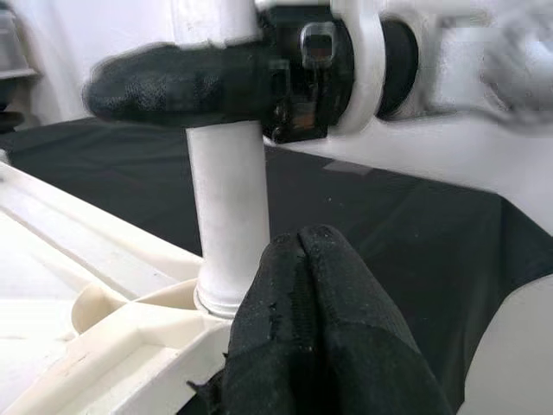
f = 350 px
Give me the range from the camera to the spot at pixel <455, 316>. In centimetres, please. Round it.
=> 26
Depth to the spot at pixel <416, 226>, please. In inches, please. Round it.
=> 14
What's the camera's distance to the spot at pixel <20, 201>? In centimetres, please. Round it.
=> 42
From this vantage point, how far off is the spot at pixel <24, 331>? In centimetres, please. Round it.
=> 24
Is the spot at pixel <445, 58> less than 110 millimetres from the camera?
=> no
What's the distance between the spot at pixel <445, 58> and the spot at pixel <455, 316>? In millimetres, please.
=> 185
